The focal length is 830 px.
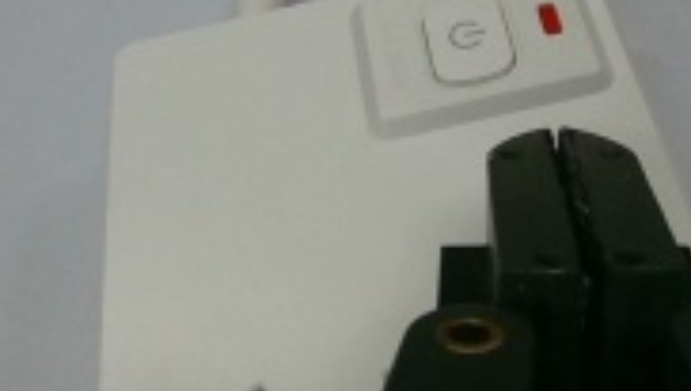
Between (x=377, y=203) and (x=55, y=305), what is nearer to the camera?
(x=377, y=203)

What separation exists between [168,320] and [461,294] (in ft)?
0.17

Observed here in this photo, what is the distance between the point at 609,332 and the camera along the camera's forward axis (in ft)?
0.24

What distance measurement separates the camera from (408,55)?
13.1cm

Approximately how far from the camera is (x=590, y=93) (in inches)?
4.80

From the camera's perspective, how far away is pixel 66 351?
0.490ft

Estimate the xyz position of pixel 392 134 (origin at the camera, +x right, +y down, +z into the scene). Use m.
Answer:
(0.008, -0.009, 0.126)

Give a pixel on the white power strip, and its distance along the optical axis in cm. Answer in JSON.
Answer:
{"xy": [305, 225], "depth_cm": 12.2}

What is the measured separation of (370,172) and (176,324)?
0.03 meters

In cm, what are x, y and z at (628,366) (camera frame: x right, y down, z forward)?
(2.6, 1.6, 7.4)

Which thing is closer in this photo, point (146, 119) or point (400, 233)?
point (400, 233)

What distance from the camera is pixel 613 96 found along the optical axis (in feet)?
0.40

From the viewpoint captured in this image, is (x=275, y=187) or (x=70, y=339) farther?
(x=70, y=339)

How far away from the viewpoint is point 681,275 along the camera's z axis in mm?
72

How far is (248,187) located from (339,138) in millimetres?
15

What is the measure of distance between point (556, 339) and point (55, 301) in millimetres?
105

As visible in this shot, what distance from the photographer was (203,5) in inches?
7.25

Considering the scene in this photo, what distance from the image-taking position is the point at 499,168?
3.74 inches
